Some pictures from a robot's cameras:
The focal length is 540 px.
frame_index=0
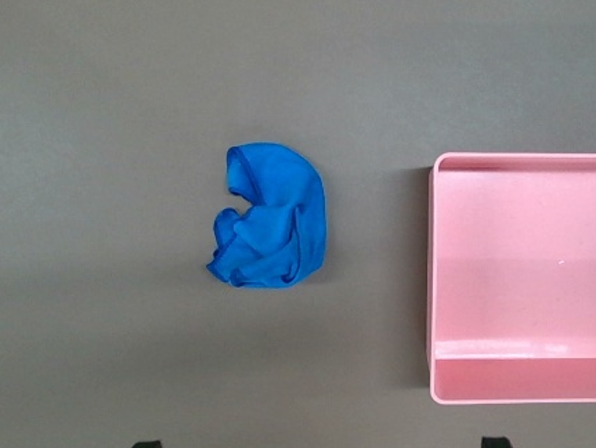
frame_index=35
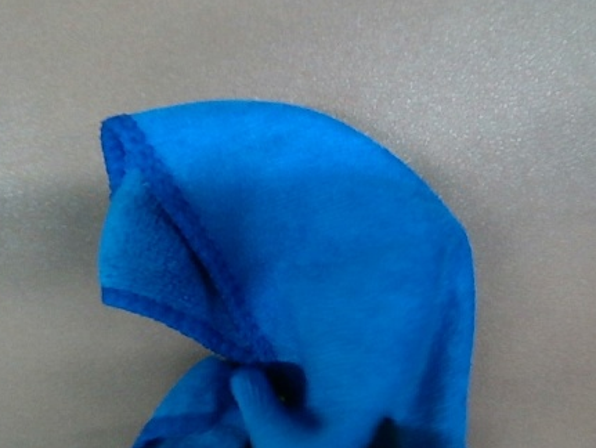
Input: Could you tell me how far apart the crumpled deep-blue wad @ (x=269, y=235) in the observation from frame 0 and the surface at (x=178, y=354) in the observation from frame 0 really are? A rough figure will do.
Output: about 19 cm
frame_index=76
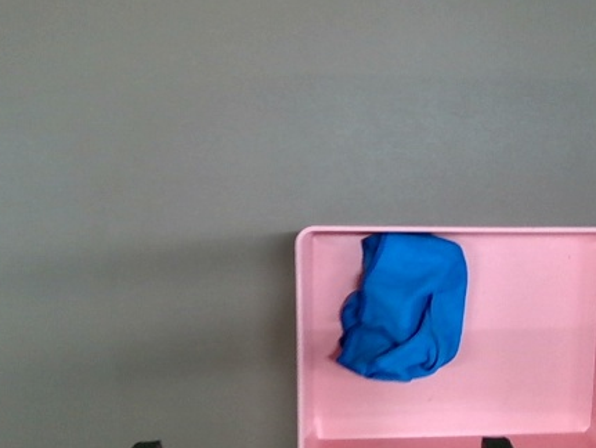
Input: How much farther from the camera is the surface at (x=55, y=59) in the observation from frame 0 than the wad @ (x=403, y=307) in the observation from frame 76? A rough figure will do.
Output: 12 cm
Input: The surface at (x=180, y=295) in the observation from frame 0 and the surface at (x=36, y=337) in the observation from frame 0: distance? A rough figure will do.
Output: about 18 cm
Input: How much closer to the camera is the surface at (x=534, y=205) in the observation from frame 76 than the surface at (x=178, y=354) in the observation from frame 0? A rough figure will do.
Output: 11 cm
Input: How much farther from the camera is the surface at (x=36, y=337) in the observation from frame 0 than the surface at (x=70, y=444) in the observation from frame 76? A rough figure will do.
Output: 9 cm
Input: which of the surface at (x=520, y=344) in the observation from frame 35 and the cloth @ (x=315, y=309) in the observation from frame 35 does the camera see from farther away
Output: the surface at (x=520, y=344) in the observation from frame 35
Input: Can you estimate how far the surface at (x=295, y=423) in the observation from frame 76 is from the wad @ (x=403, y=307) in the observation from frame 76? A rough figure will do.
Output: about 18 cm
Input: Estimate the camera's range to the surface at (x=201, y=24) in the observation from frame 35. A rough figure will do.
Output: about 15 cm
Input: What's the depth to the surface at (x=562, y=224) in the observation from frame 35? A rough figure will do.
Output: about 15 cm
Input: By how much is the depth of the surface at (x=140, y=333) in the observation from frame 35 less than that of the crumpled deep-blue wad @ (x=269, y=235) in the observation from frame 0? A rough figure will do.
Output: 41 cm
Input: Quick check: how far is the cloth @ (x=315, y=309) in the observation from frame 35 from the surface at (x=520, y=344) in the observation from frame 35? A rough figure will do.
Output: about 7 cm
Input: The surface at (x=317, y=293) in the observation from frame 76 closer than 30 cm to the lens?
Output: no
